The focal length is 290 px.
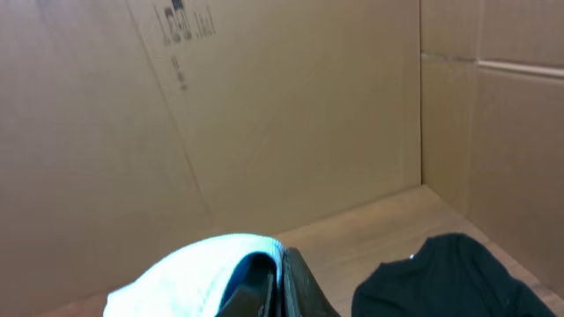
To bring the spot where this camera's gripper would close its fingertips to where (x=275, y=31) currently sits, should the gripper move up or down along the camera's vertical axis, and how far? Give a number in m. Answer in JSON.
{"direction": "up", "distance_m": 0.313}

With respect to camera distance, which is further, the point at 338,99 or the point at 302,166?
the point at 302,166

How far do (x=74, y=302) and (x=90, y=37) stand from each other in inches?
29.34

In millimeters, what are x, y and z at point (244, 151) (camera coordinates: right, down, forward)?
(-90, -14, 737)

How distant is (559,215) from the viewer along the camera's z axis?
528 millimetres

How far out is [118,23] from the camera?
1.806 feet

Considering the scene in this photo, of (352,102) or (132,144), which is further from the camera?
(352,102)

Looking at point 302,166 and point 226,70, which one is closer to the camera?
point 226,70

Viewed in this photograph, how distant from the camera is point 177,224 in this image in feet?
2.585

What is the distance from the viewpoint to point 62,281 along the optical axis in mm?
778

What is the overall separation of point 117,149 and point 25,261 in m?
0.403

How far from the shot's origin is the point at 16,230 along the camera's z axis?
2.232ft

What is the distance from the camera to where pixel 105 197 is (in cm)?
69.8

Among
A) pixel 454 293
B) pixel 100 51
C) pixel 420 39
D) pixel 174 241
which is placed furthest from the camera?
pixel 174 241

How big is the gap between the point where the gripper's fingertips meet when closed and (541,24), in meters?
0.611

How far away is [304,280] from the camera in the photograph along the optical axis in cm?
6.8

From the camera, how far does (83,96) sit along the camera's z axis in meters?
0.585

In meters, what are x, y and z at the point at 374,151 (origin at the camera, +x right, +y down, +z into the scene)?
(0.271, -0.018, 0.820)

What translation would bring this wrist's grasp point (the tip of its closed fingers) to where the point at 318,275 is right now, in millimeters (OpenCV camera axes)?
(100, 267, 635)

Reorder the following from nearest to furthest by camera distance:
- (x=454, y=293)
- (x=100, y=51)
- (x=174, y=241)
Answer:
(x=100, y=51)
(x=454, y=293)
(x=174, y=241)

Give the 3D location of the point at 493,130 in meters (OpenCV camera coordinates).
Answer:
(0.454, -0.057, 0.602)

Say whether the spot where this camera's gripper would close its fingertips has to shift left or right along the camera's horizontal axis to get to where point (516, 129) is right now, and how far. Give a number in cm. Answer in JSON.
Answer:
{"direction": "right", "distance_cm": 46.2}

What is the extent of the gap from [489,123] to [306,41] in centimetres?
43.5

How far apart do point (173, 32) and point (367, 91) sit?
48.1 centimetres

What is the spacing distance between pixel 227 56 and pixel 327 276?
58.1 centimetres

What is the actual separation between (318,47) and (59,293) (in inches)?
37.89

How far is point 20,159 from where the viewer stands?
61.0 cm
